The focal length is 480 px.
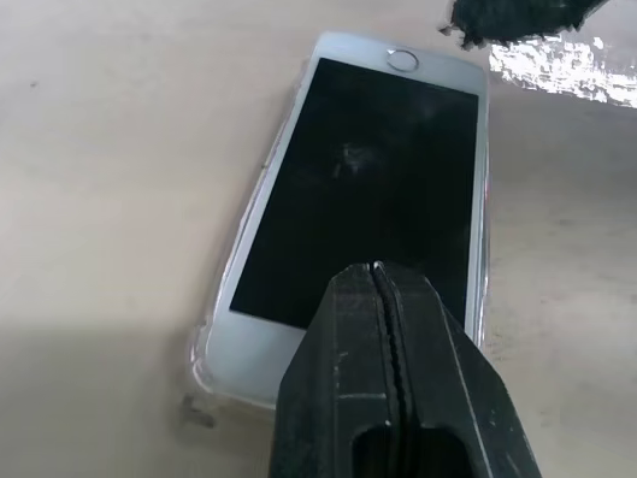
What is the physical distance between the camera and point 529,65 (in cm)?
18.0

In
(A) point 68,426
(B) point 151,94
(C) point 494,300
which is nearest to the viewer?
(A) point 68,426

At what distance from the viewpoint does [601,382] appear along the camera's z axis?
10.1cm

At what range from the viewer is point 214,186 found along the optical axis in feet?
0.413

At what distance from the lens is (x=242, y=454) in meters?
0.085

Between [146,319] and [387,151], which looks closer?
[146,319]

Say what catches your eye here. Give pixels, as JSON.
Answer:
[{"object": "clear plastic phone case", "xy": [200, 369]}]

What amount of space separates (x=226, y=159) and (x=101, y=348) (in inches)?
2.37

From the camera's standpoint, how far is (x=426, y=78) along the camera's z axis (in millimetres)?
149

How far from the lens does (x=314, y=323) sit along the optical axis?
0.253 feet

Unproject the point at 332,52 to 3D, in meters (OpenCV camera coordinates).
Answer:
(0.005, -0.058, 0.150)

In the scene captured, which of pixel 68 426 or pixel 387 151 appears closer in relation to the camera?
pixel 68 426

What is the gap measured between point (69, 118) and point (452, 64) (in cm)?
11.8

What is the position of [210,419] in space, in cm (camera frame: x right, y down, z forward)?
(-2.0, 3.4, 8.8)

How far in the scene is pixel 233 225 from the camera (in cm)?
11.8

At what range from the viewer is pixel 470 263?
114 mm

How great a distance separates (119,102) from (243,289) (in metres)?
0.078

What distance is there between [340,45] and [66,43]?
89 millimetres
